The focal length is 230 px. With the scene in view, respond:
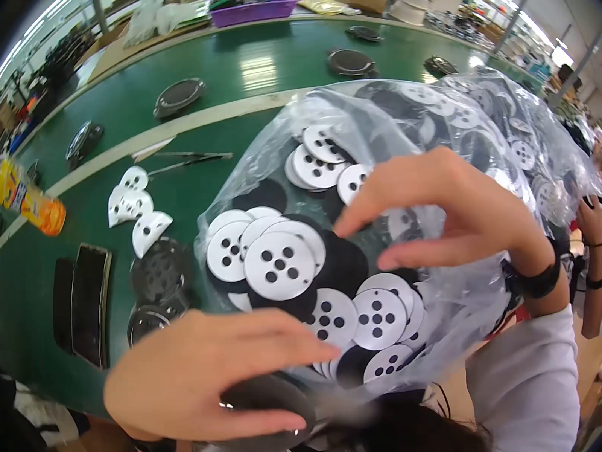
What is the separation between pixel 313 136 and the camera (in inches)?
10.49

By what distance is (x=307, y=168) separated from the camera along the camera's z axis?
0.26m

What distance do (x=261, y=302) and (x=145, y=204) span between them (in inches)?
8.05

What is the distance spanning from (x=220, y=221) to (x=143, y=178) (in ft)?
0.49

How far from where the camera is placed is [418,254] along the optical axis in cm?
12.6

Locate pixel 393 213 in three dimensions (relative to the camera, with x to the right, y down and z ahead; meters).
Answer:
(0.106, -0.015, 0.252)

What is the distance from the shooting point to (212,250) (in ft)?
0.74

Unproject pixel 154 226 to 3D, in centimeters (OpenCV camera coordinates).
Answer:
(-18.0, 0.1, 24.4)

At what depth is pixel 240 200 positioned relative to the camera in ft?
0.86

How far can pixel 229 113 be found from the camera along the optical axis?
31.4 centimetres

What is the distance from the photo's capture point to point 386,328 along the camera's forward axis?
20.2cm

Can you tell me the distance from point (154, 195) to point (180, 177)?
4.4 cm

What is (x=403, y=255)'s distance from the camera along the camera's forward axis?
130 mm

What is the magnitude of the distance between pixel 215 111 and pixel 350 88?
20.7cm

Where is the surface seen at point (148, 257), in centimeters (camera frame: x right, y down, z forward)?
(-18.2, 3.8, 23.1)

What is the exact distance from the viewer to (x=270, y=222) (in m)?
0.23
